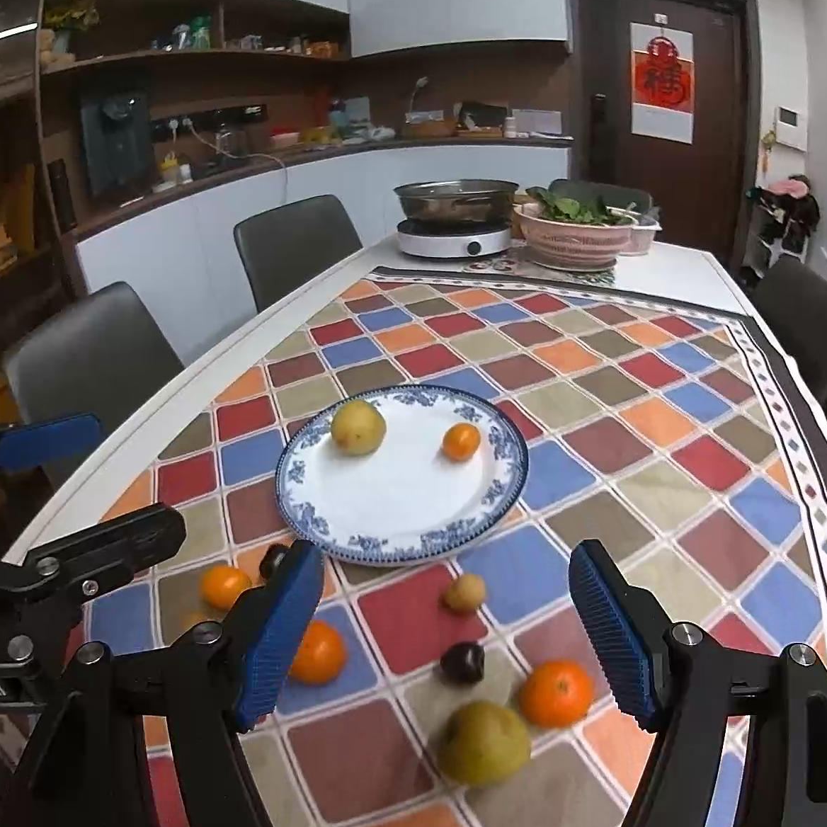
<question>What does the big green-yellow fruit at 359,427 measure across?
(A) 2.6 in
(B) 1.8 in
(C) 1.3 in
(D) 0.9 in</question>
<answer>B</answer>
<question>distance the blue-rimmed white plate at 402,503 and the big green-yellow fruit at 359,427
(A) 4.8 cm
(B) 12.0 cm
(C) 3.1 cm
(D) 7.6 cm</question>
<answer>D</answer>
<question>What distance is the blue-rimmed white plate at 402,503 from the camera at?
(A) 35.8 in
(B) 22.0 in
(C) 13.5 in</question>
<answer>C</answer>
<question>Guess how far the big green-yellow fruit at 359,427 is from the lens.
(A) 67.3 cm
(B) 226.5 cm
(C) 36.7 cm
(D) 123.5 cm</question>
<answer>C</answer>
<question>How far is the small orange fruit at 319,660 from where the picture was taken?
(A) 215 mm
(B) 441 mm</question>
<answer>A</answer>
